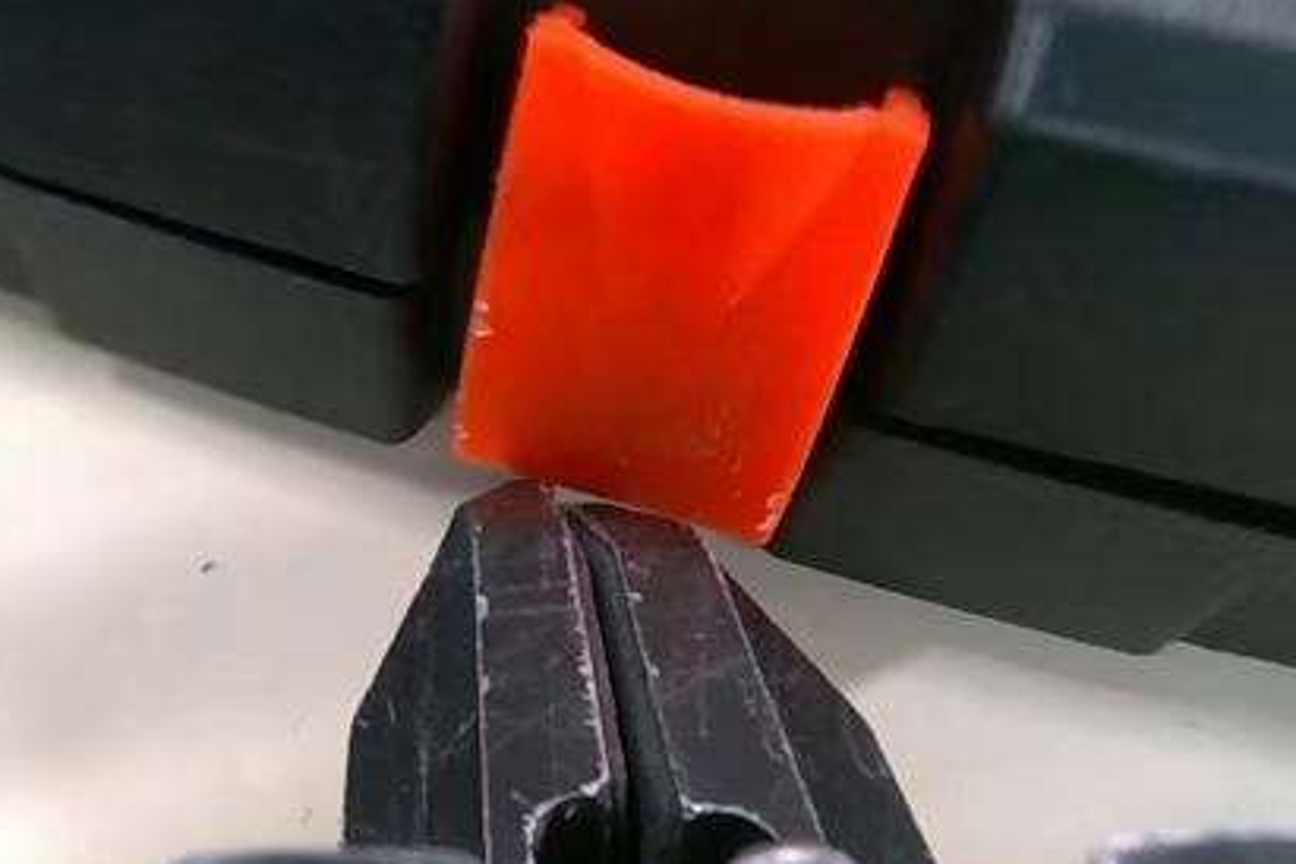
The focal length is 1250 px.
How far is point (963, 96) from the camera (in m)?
0.081
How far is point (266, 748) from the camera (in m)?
0.106
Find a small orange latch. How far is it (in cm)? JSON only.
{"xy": [682, 307], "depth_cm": 8.9}
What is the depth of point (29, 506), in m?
0.118
